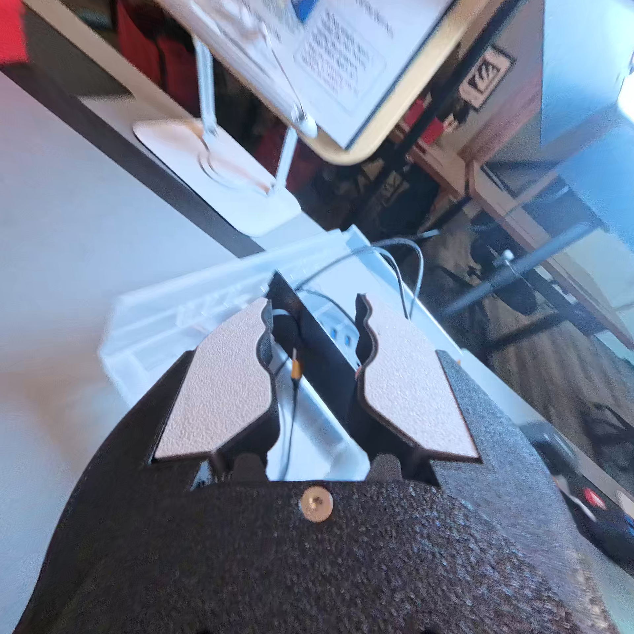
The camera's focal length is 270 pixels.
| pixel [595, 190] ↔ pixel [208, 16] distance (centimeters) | 50.7 |
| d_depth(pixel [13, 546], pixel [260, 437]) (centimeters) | 8.7 |
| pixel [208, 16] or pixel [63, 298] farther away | pixel [208, 16] |
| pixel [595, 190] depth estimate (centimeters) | 35.1 |
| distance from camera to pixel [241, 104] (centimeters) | 212.7 |
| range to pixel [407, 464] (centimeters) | 6.4 |
